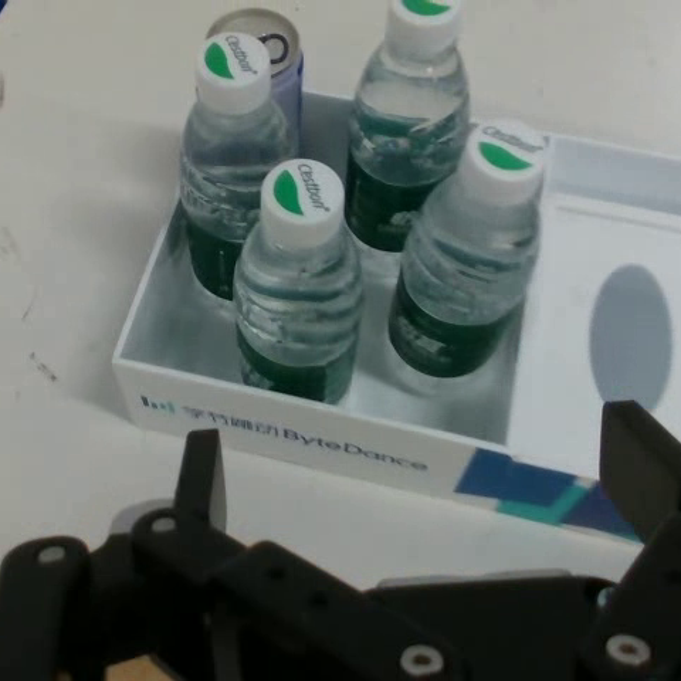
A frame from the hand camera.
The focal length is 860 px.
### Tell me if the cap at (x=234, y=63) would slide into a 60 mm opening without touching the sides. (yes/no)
Yes.

